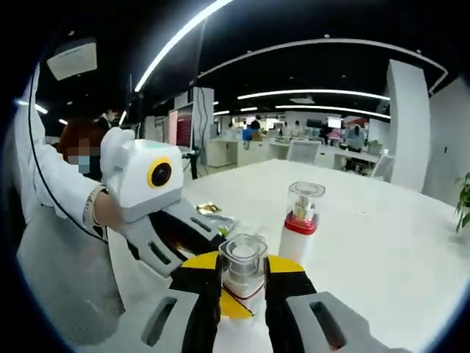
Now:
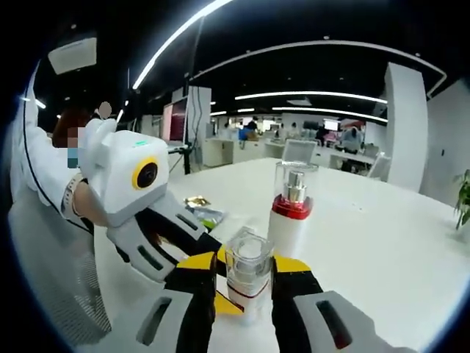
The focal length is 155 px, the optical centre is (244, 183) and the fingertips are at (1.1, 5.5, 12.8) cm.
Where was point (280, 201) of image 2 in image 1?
[291, 219]
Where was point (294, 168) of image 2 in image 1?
[304, 193]
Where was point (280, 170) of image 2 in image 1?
[292, 193]
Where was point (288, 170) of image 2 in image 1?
[298, 194]
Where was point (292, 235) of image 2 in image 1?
[301, 249]
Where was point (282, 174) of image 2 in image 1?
[293, 196]
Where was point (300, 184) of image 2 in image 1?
[309, 204]
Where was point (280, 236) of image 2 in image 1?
[290, 249]
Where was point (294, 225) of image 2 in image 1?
[303, 240]
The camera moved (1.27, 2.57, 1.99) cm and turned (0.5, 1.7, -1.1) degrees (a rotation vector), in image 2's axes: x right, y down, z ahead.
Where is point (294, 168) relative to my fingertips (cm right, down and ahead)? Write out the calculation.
Same point in image 1: (304, 193)
Lens distortion: small
Without the rotation = (304, 193) rotated by (-0.5, -1.7, 1.1) degrees = (299, 195)
Shift in y = 195 − 168 = 27 px
Pixels from centre = 195 − 183 = 12 px
Depth = (focal length × move down − pixels from centre × move ahead) / shift = (155 × 2.57 − 12 × 1.99) / 27 = (398.35 − 23.88) / 27 = 374.47 / 27 = 13.9 cm
Right of the camera ≈ 4.7 cm
Down from the camera ≈ -1.5 cm
From the fingertips = (right, down, depth) − fingertips = (4.7, -1.5, 13.9) − (1.1, 5.5, 12.8) = (3.6, -7.0, 1.1) cm
Between the fingers? no
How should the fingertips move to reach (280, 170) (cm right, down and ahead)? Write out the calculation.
Same point in image 1: (292, 193)
Lens distortion: small
Without the rotation = (292, 193) rotated by (-0.5, -1.7, 1.1) degrees = (287, 195)
Shift in y = 195 − 170 = 25 px
Pixels from centre = 195 − 183 = 12 px
Depth = (focal length × move down − pixels from centre × move ahead) / shift = (155 × 2.57 − 12 × 1.99) / 25 = (398.35 − 23.88) / 25 = 374.47 / 25 = 15.0 cm
Right of the camera = (x − centre x) × depth / focal length = (280 − 244) × 15.0 / 155 = 3.5 cm
Down from the camera = (y − centre y) × depth / focal length = (170 − 183) × 15.0 / 155 = -1.3 cm
From the fingertips = (right, down, depth) − fingertips = (3.5, -1.3, 15.0) − (1.1, 5.5, 12.8) = (2.4, -6.8, 2.2) cm
Between the fingers? no
